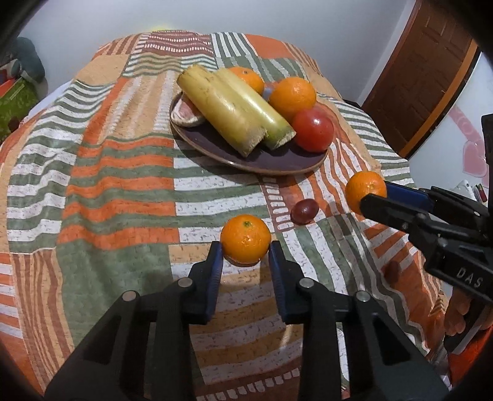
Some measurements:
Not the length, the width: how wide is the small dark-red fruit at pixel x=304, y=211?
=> It measures about 28 mm.
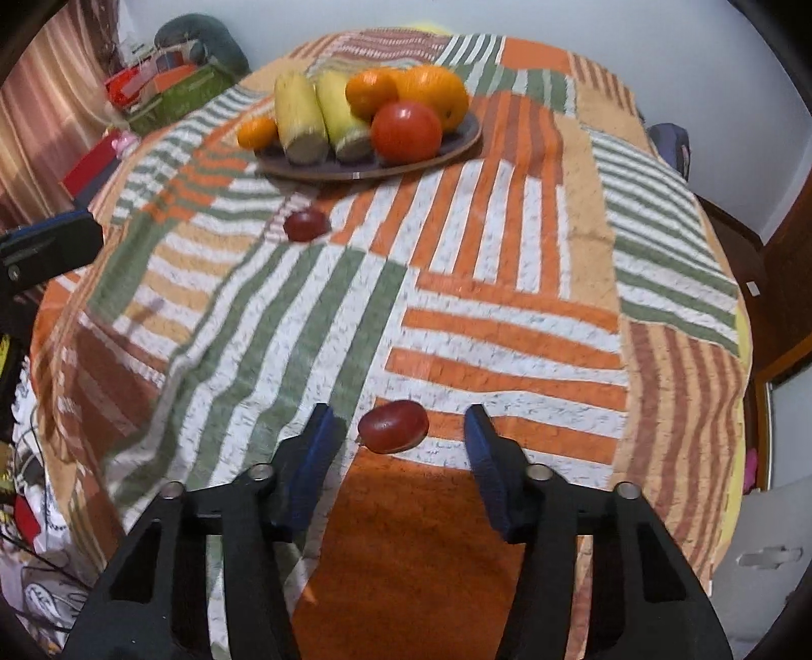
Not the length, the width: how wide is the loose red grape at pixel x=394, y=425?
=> It measures about 28 mm.
